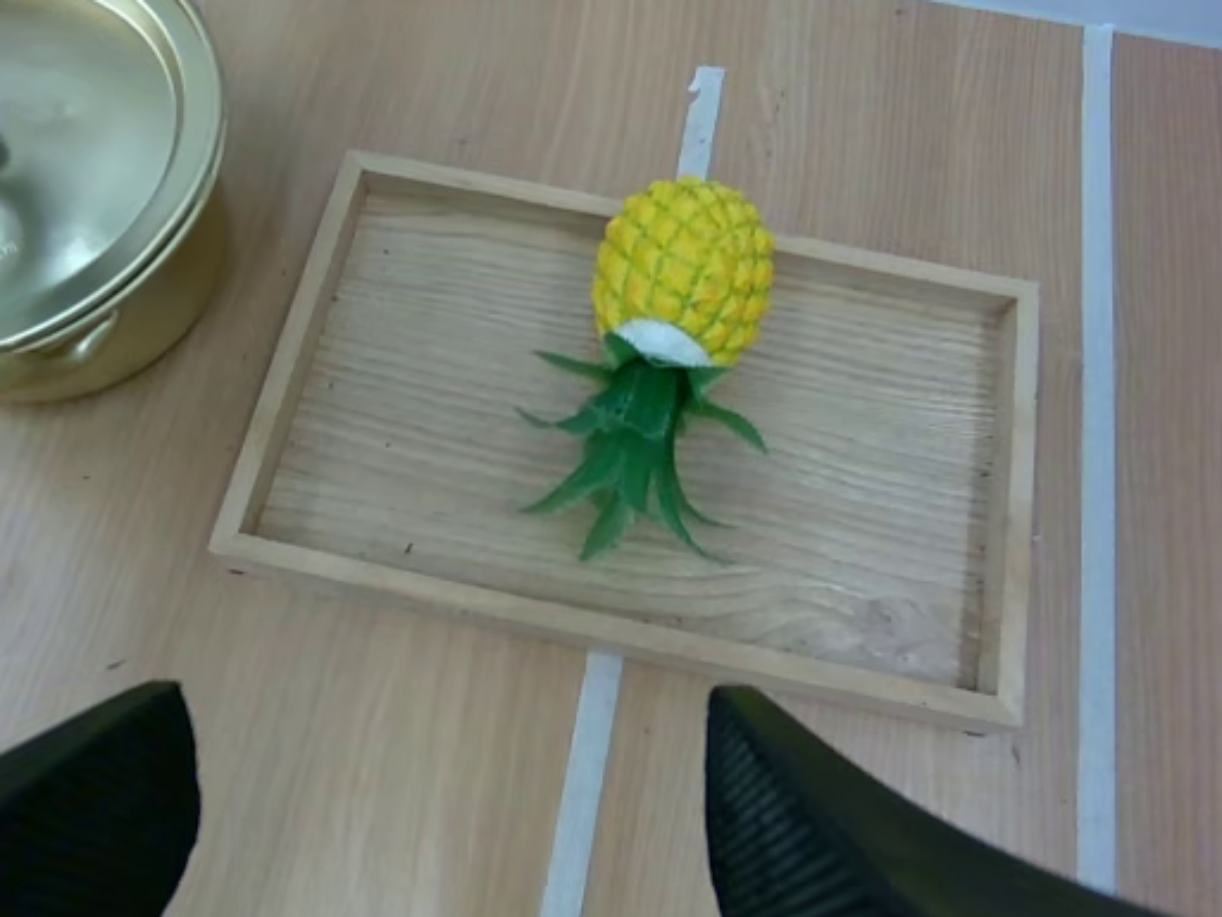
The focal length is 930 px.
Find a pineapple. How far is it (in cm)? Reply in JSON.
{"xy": [682, 263], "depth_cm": 28.5}
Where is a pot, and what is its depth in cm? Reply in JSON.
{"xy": [20, 265], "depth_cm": 27.6}
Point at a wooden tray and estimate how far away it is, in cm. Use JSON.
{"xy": [873, 587], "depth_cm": 31.2}
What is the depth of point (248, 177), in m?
0.371
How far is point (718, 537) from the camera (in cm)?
31.7
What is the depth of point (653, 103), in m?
0.386
